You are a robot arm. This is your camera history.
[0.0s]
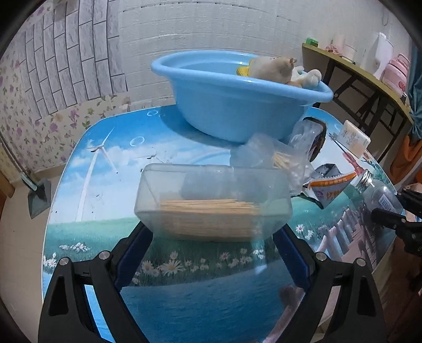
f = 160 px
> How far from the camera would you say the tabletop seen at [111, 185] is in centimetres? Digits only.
15.3
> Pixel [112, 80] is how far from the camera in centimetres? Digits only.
54.0
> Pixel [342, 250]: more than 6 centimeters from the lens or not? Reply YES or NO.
YES
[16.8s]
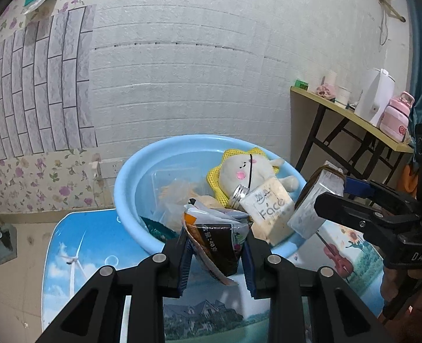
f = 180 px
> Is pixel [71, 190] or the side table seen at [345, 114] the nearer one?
side table seen at [345, 114]
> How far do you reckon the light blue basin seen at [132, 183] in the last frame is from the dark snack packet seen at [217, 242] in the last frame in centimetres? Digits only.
16.4
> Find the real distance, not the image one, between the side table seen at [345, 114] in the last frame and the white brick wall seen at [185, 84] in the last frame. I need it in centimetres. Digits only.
62.9
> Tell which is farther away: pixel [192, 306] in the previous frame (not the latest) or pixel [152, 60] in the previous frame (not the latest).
pixel [152, 60] in the previous frame (not the latest)
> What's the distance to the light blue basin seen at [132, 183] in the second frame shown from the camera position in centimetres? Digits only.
21.8
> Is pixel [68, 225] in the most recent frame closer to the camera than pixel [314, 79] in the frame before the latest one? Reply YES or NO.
NO
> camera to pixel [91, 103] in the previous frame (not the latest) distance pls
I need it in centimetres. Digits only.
57.8
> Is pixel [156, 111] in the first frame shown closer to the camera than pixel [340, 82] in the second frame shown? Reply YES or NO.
YES
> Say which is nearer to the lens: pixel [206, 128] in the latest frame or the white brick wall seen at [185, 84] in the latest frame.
white brick wall seen at [185, 84] in the latest frame
